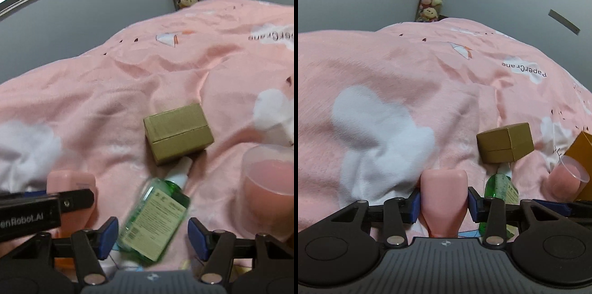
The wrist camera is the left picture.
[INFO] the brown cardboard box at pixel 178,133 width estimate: 61 millimetres
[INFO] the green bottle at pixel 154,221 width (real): 45 millimetres
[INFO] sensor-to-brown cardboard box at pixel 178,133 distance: 182 millimetres
